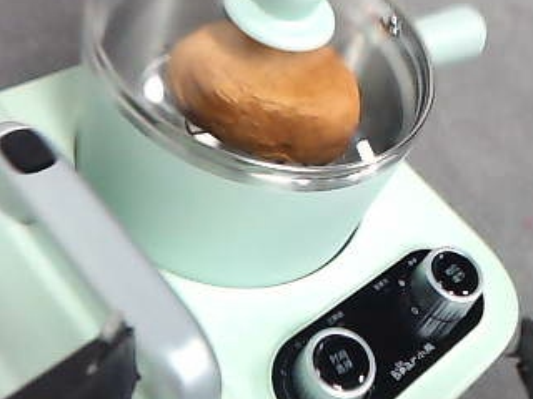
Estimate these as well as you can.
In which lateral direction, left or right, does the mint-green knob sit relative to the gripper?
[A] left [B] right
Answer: [A]
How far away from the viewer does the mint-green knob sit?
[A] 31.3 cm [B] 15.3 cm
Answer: [A]
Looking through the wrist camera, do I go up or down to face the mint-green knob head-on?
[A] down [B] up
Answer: [B]
